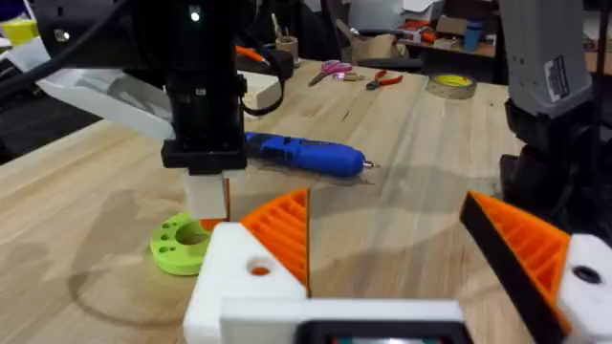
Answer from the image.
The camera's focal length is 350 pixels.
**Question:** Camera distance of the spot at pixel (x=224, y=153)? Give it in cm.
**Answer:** Roughly 27.6 cm.

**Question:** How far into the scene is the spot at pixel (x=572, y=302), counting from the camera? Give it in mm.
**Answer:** Roughly 128 mm.

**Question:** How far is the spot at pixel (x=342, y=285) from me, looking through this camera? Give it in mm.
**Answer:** Roughly 348 mm.

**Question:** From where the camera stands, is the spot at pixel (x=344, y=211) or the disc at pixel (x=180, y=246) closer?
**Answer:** The disc at pixel (x=180, y=246).

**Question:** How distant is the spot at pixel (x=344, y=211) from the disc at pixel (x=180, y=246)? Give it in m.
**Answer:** Roughly 0.201 m.

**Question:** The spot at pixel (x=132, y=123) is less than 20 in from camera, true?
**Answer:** Yes.

